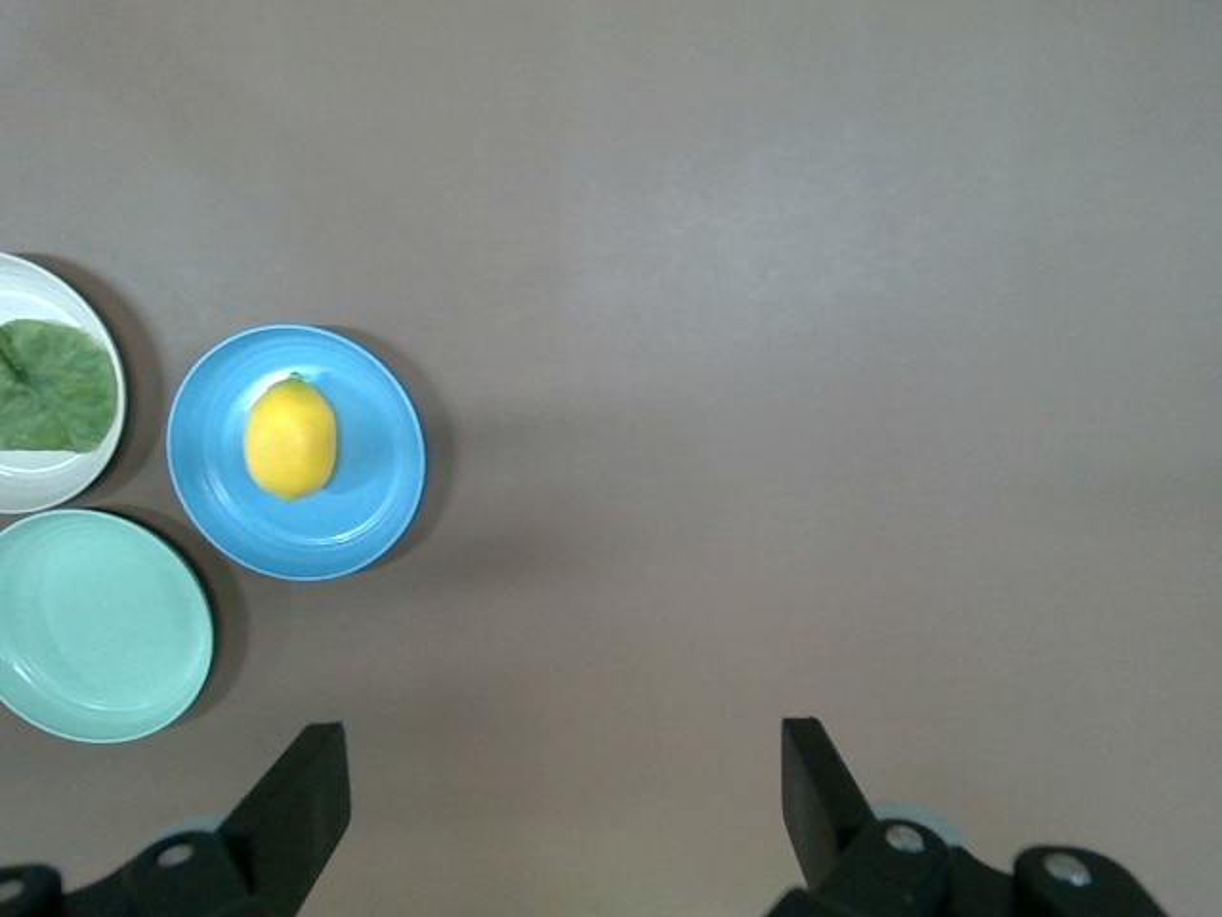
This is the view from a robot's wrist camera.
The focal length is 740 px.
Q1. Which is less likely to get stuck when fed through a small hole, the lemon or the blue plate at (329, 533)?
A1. the lemon

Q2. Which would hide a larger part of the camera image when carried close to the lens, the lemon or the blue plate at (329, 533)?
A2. the blue plate

